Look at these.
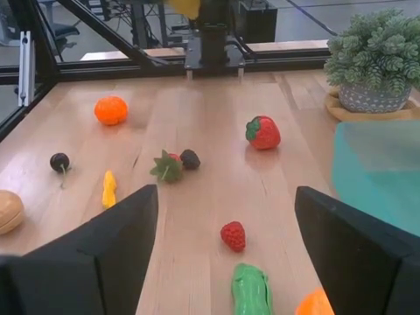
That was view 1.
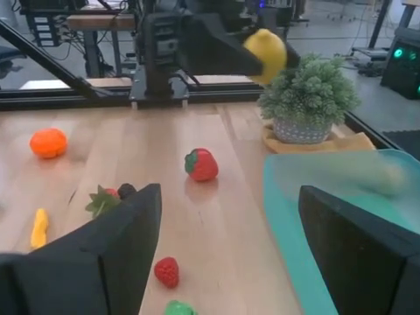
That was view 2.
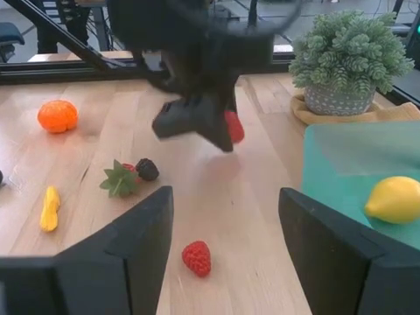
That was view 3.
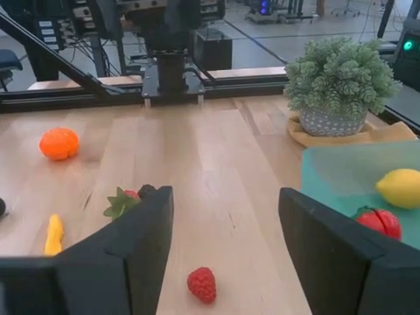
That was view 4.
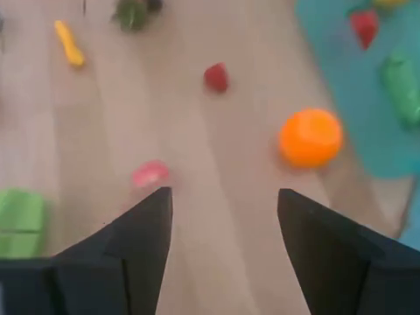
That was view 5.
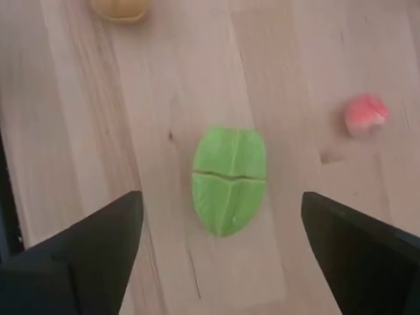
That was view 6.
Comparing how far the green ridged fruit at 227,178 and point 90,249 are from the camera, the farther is the green ridged fruit at 227,178.
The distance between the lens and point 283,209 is 22.1 cm.
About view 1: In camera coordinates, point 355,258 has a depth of 7.3 cm.
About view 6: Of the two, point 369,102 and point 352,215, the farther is point 369,102.
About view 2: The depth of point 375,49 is 406.5 cm.
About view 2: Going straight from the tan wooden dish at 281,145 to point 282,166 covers 12.1 cm.
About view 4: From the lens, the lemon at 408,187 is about 30.0 cm away.
